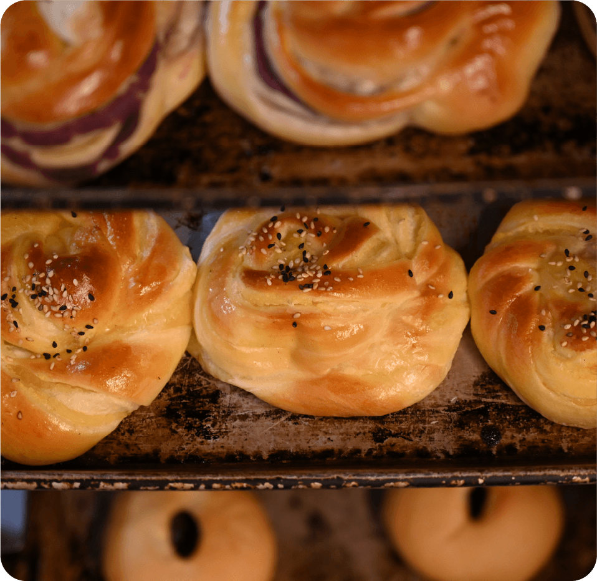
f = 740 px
> Between the round pastry at pixel <329, 307> and the spot at <48, 136>, what's the distance? Report lengths in inches.
4.8 inches.
> Between the spot at <122, 34> and the spot at <148, 98>, what's the distance? Report lengths in inches.
0.8 inches.
> how far behind the spot at <148, 98>, depth-wise, is the round pastry at pixel <329, 307>? Report lengths in inches.
2.6 inches.
> How far away does the spot at <122, 34> sit from the point where this was shot? Report lengths in inches.
8.5 inches.
